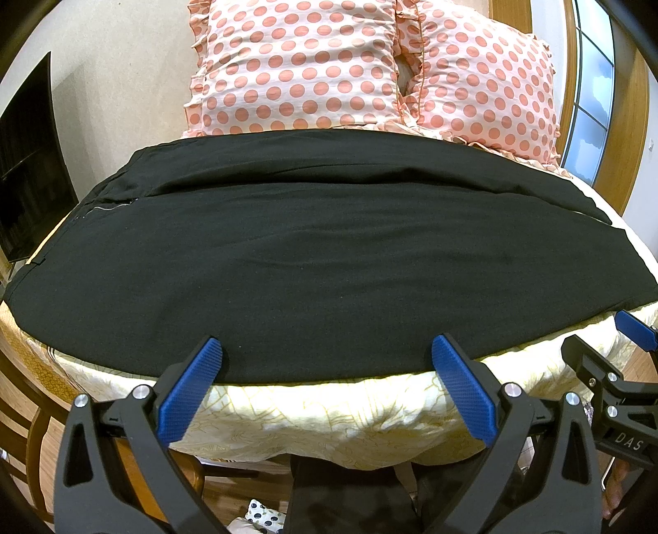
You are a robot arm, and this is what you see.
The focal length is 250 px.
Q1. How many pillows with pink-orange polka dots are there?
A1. Two pillows

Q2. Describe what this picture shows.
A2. A wide-angle view shows a large black cloth spread over a bed with a pale patterned cover and two polka-dot pillows, with black grippers with blue pads in the foreground.

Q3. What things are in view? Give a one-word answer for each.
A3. Pillows, cloth, bed, screen, chair, window, grippers, floor

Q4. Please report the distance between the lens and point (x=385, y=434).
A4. 8.9 cm

